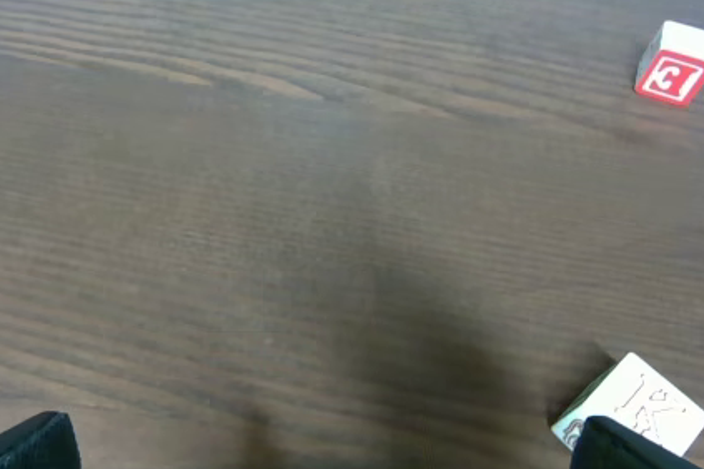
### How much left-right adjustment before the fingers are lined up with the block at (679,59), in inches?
Around 7.6 in right.

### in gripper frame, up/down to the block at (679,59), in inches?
Move 1.5 in up.

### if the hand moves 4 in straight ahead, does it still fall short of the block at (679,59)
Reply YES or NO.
YES

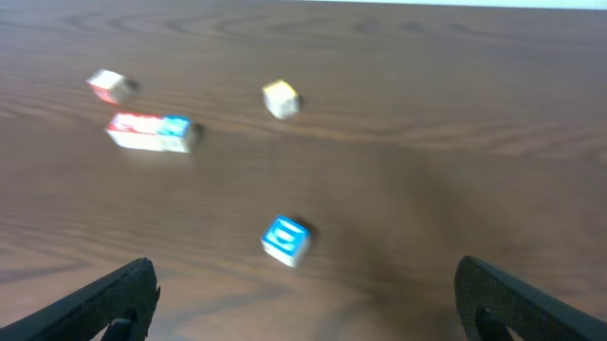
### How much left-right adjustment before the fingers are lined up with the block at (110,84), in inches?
Around 10.0 in left.

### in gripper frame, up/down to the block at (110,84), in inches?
Move 0.2 in up.

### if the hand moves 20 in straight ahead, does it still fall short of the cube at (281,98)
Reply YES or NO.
NO

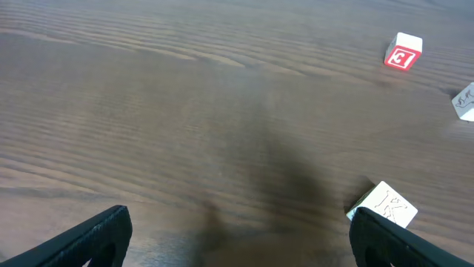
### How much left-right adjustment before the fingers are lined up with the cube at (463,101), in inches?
Around 9.7 in right.

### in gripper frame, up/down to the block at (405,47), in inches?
Move 1.5 in up.

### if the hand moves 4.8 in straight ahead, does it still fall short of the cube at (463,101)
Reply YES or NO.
YES

